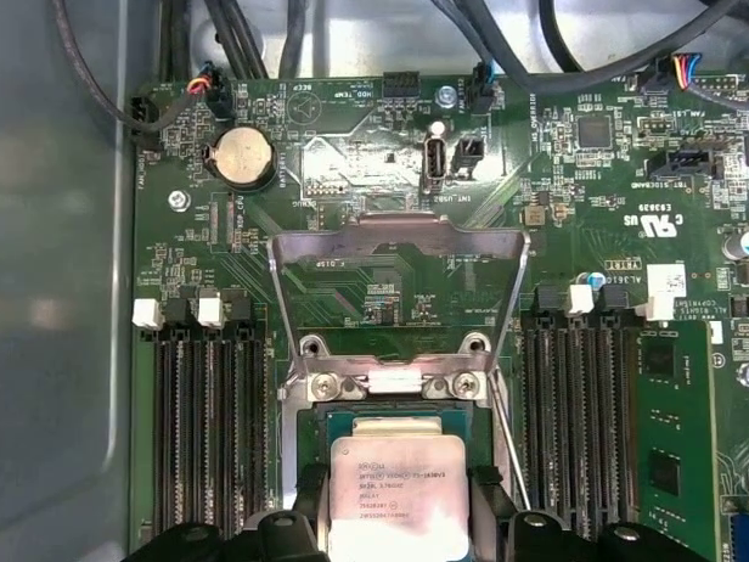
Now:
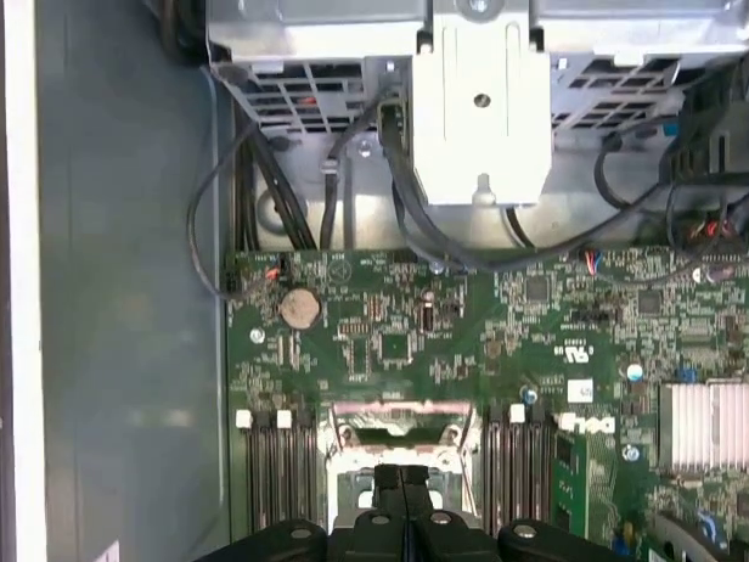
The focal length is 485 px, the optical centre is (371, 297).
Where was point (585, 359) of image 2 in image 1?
[671, 232]
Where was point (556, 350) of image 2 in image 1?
[627, 220]
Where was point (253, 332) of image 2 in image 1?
[173, 195]
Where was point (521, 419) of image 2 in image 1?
[586, 307]
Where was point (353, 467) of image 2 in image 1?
[322, 397]
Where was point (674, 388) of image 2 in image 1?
out of view
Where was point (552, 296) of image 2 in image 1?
[617, 141]
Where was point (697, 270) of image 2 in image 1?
out of view
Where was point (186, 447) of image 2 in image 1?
[24, 324]
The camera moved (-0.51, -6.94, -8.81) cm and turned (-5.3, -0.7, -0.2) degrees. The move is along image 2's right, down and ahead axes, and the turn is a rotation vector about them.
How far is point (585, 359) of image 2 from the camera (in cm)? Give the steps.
Same point in image 1: (671, 232)
Lens distortion: small
With the camera's turn undone = (671, 232) rotated by (5.3, 0.7, 0.2) degrees = (685, 186)
Shift in y = 186 − 359 = -173 px
Pixels from centre = 186 − 297 = -111 px
Depth = (focal length × move down − pixels from centre × move ahead) ÷ shift = (485 × (-6.94) − (-111) × (-8.81)) ÷ (-173) = (-3365.9 − 977.91) ÷ (-173) = -4343.81 ÷ (-173) = 25.1 cm
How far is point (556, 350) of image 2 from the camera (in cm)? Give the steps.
Same point in image 1: (627, 220)
Lens distortion: small
With the camera's turn undone = (627, 220) rotated by (5.3, 0.7, 0.2) degrees = (640, 173)
Shift in y = 173 − 350 = -177 px
Pixels from centre = 173 − 297 = -124 px
Depth = (focal length × move down − pixels from centre × move ahead) ÷ shift = (485 × (-6.94) − (-124) × (-8.81)) ÷ (-177) = (-3365.9 − 1092.44) ÷ (-177) = -4458.34 ÷ (-177) = 25.2 cm
